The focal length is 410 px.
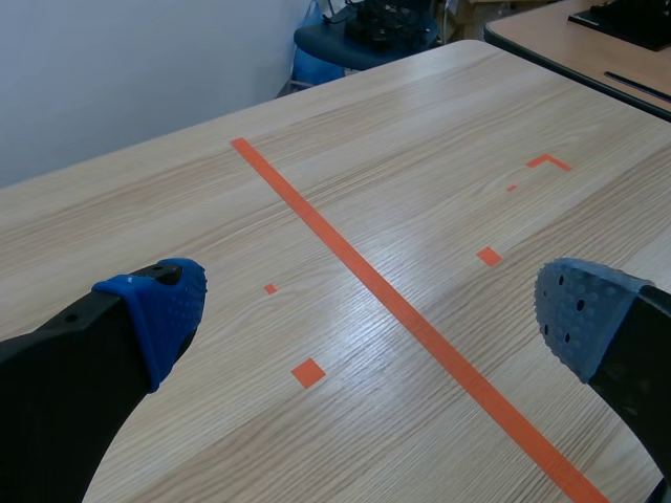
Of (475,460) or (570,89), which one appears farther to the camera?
(570,89)

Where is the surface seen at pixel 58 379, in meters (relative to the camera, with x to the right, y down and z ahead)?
(-0.047, 0.020, 0.068)

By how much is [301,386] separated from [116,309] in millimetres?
253

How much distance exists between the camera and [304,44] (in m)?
1.355

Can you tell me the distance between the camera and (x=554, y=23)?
0.841 metres

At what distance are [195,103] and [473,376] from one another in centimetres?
139.5

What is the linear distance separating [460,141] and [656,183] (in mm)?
241

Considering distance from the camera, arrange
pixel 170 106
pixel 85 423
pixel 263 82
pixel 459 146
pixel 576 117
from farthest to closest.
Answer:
pixel 263 82, pixel 170 106, pixel 576 117, pixel 459 146, pixel 85 423

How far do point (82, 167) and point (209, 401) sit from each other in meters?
0.349

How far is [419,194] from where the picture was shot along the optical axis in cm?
47.2

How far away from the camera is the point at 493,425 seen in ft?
0.993

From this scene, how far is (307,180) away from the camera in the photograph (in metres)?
0.481

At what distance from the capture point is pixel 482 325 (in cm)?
35.9

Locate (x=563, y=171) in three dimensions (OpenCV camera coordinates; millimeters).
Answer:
(280, -110, 510)

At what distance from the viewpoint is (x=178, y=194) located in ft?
1.502

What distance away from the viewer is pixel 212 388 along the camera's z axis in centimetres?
31.5

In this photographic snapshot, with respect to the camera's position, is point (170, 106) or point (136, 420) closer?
point (136, 420)

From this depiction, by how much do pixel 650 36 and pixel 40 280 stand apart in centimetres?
106.3

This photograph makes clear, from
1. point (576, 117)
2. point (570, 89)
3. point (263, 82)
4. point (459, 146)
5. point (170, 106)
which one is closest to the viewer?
point (459, 146)

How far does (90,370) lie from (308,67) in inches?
72.88

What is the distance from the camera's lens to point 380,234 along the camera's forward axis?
1.403 feet

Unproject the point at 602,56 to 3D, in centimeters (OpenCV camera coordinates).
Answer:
(48.0, -37.2, 74.4)

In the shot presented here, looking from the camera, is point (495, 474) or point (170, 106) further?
point (170, 106)
